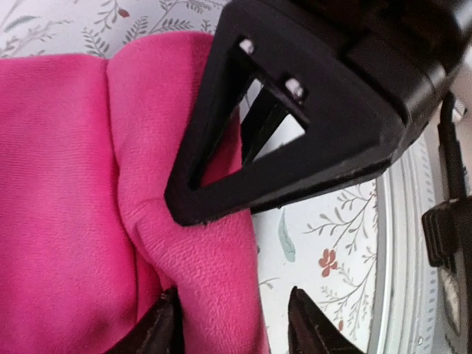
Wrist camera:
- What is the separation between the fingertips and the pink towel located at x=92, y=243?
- Close to 6 centimetres.
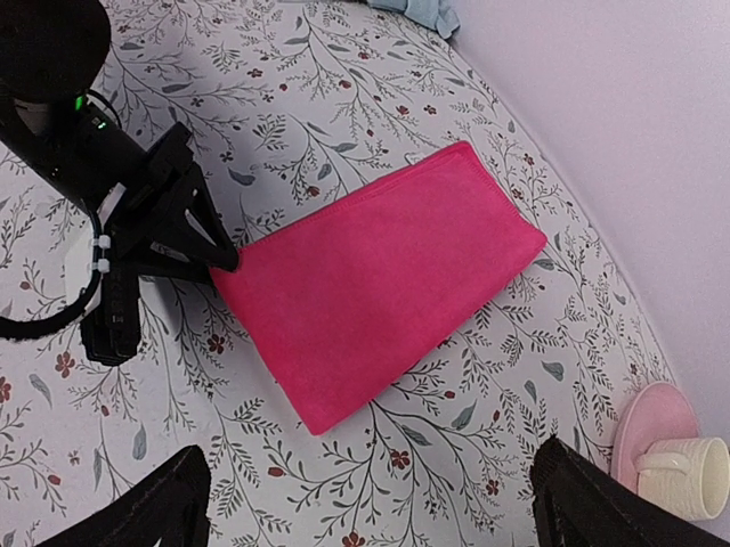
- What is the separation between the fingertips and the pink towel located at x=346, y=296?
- Close to 21 centimetres.
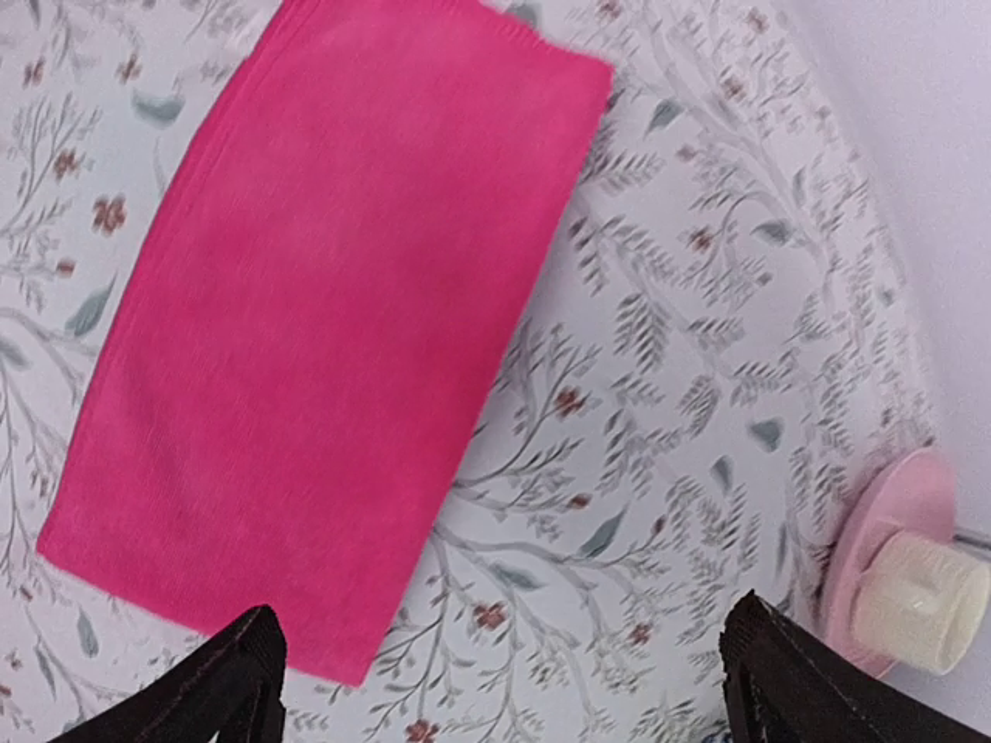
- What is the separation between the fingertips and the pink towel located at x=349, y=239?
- Close to 16 centimetres.
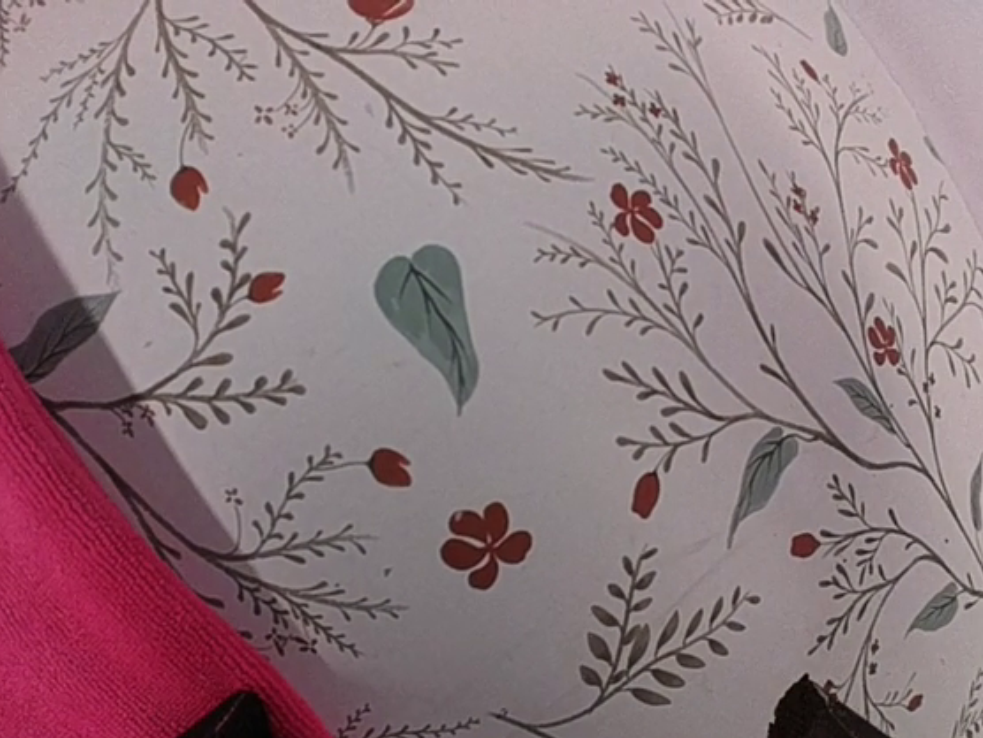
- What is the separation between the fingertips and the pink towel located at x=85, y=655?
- Close to 8 centimetres.
